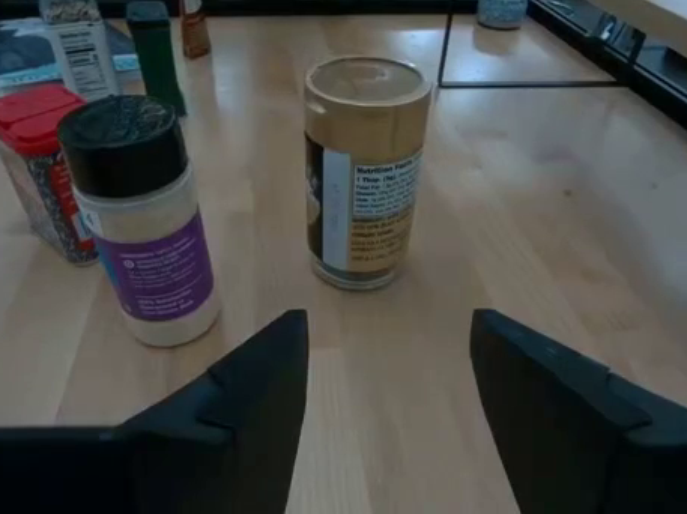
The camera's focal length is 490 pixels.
What's the forward offset of the gold-lidded tan jar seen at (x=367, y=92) from the fingertips along the tool axis?
About 13.9 cm.
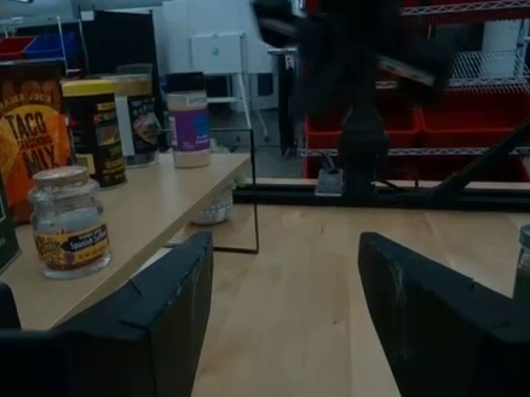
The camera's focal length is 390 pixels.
What's the forward offset of the small jar seen at (x=68, y=222) from the fingertips along the tool axis?
About 9.7 cm.
